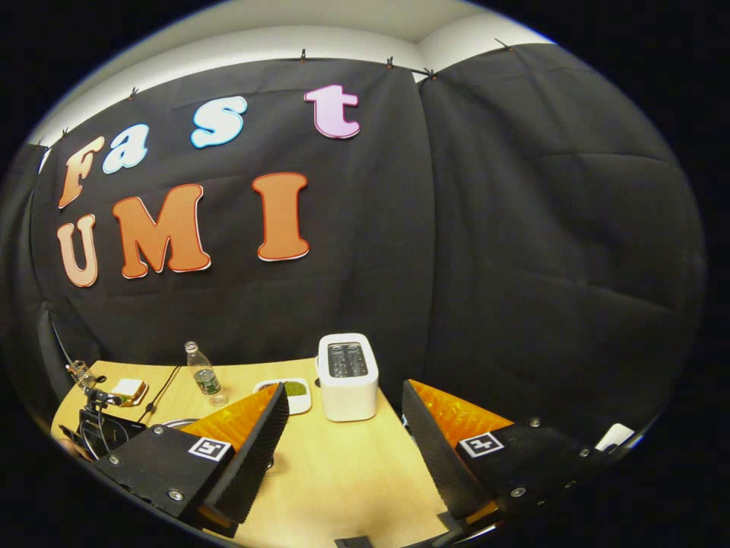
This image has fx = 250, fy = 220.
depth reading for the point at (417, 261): 823 millimeters
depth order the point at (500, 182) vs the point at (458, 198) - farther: The point at (458, 198)
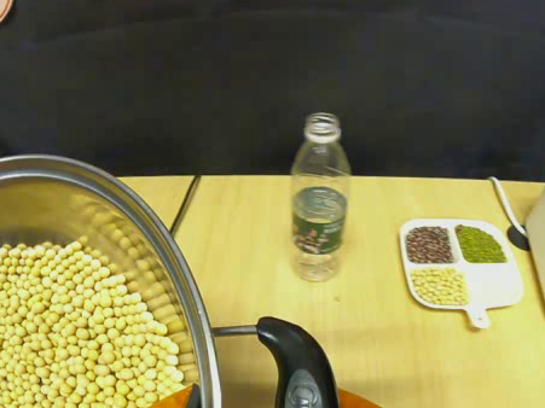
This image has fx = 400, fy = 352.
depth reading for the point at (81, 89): 660 millimeters
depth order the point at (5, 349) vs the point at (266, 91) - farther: The point at (266, 91)
